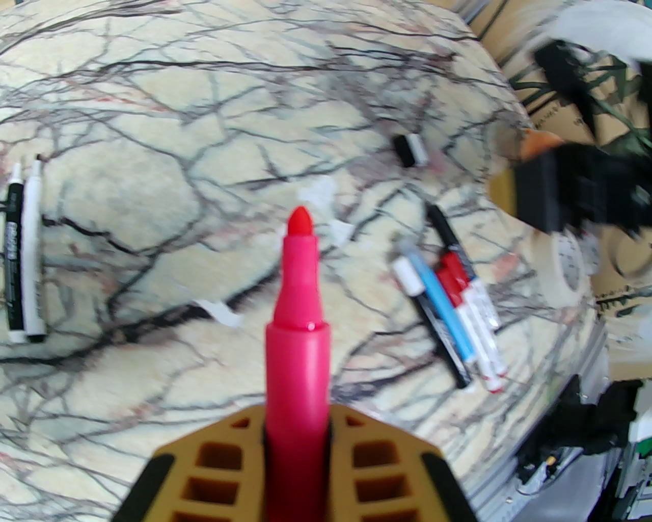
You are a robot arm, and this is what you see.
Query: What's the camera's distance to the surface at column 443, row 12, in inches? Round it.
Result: 20
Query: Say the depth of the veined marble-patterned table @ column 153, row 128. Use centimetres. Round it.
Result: 24
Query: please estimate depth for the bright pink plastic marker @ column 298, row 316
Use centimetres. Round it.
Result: 7
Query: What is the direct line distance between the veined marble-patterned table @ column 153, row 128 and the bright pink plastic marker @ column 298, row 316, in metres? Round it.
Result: 0.23
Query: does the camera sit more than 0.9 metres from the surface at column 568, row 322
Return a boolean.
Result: false
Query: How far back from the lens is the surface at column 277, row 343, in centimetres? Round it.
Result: 7
